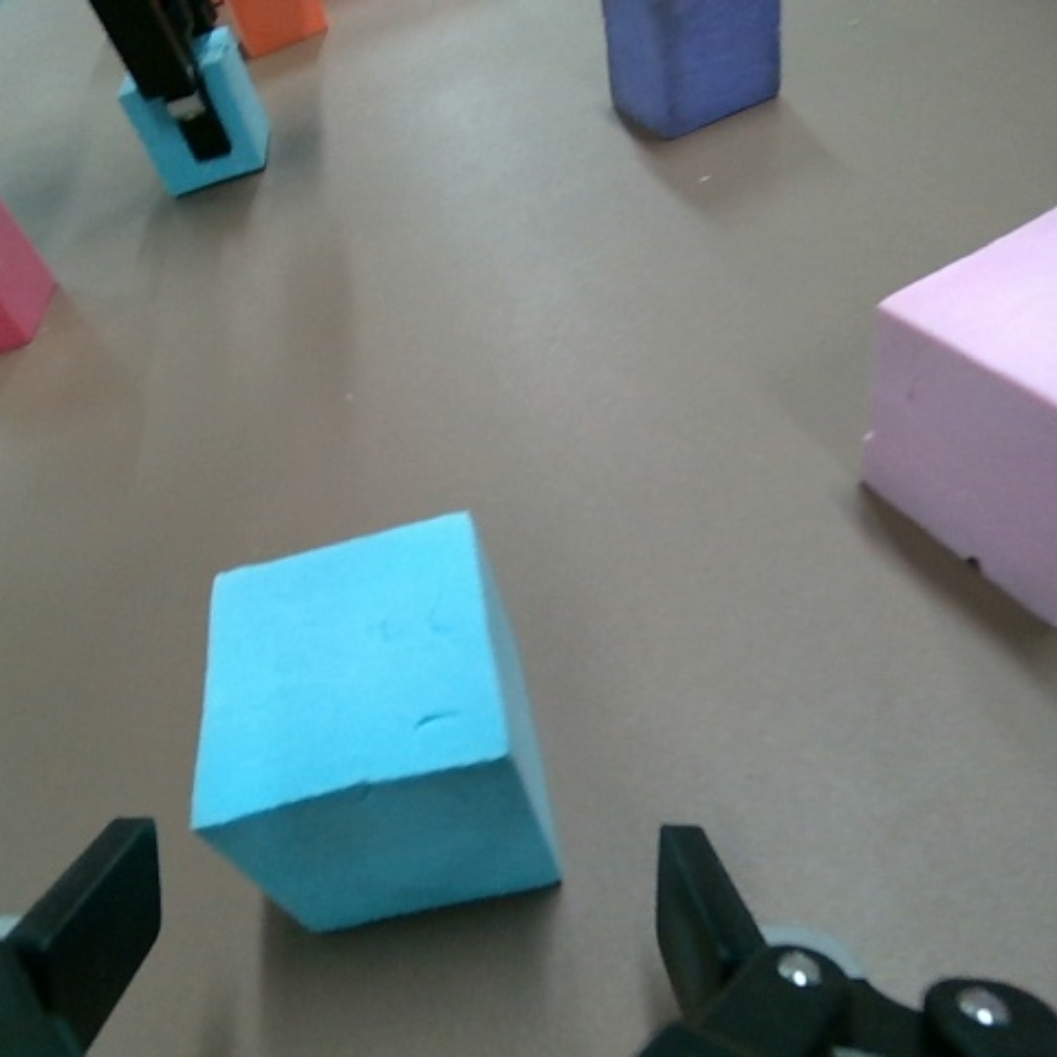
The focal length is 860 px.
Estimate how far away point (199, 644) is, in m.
0.264
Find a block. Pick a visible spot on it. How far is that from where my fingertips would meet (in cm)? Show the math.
Where the fingertips would meet: pixel (416, 842), depth: about 16.4 cm
Block: pixel (371, 776), depth: about 15.1 cm
Ahead = object depth - fingertip depth = 15.1 - 16.4 = -1.3 cm
Right of the fingertips: about -0.7 cm
Down from the fingertips: about -1.7 cm
Distance = sqrt(ahead^2 + right^2 + down^2) = sqrt((-1.3)^2 + (-0.7)^2 + (-1.7)^2) = 2.3 cm
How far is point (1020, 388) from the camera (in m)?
0.172
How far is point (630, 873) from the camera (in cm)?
18.7
